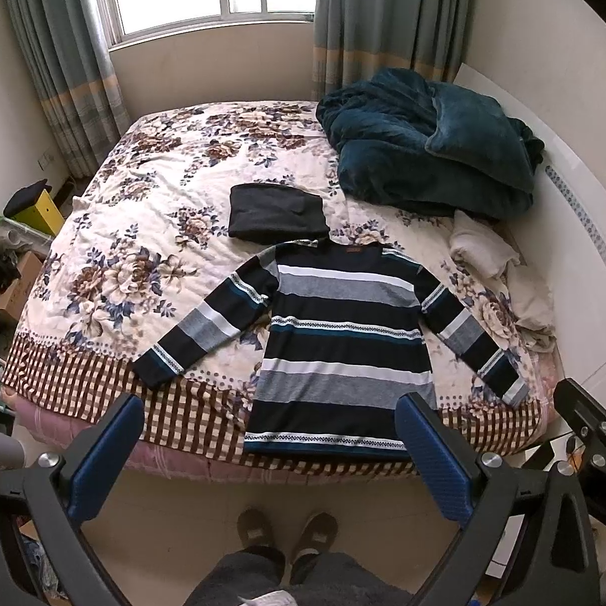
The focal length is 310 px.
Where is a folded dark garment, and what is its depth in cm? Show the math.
Location: (276, 213)
Endpoints: (230, 212), (325, 217)
Size in pixels = √((325 − 230)² + (217 − 212)²) = 95 px
Real size ≈ 27.8 cm
Depth = focal length × real size ÷ size in pixels = 310 × 27.8 ÷ 95 = 90.7 cm
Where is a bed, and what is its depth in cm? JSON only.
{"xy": [146, 205], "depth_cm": 95.3}
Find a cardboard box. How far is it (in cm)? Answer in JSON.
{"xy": [16, 290], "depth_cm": 118.1}
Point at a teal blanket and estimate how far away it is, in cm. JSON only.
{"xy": [431, 151], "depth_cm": 71.6}
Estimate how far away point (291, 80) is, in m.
1.379
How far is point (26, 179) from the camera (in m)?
1.348
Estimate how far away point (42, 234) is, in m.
1.283
